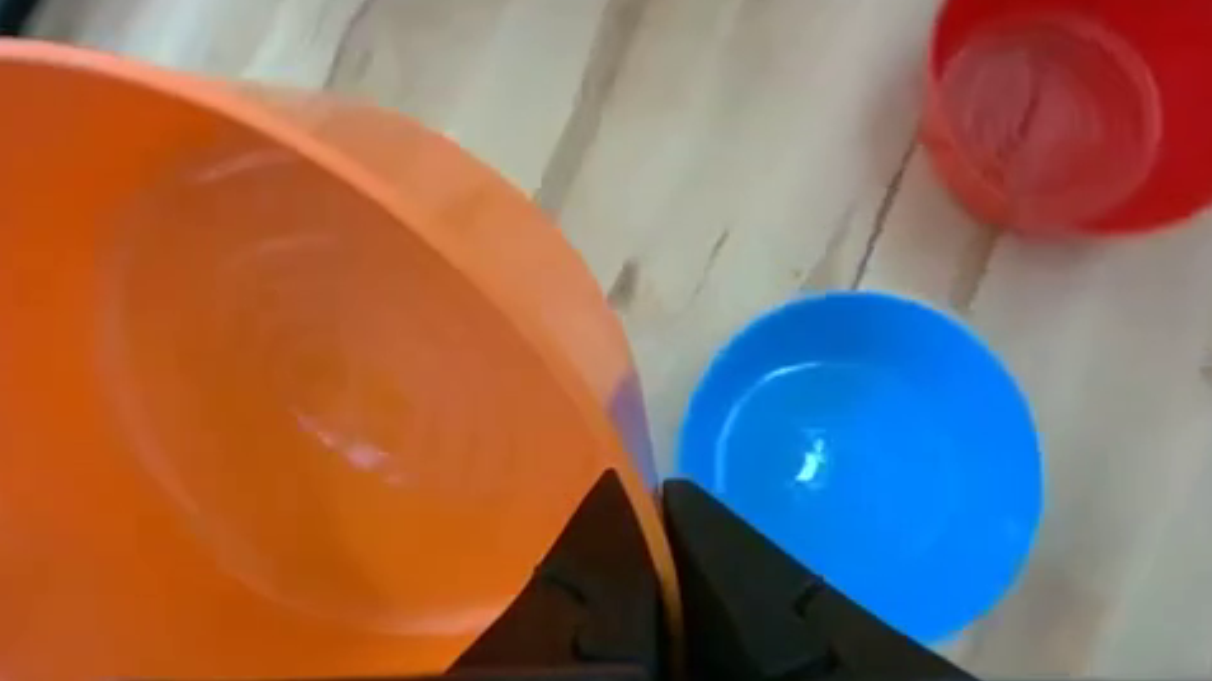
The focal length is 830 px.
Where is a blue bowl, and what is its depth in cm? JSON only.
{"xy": [862, 438], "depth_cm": 31.1}
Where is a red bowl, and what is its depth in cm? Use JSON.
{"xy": [1104, 72], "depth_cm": 32.1}
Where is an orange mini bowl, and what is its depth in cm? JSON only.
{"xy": [207, 420], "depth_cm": 13.9}
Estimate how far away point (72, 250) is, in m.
0.123
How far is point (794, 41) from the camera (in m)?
0.331
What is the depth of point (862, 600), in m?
0.295
